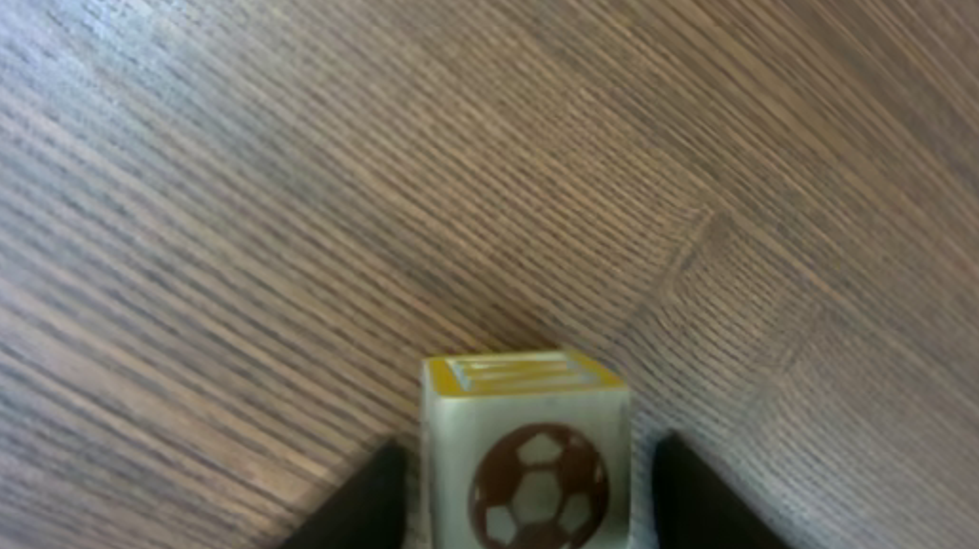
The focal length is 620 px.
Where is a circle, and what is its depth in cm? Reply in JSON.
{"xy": [538, 491], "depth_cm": 9.0}
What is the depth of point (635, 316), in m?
0.129
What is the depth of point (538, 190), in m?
0.122
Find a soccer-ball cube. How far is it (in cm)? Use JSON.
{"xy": [525, 409], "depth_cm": 9.0}
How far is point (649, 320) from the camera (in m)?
0.130
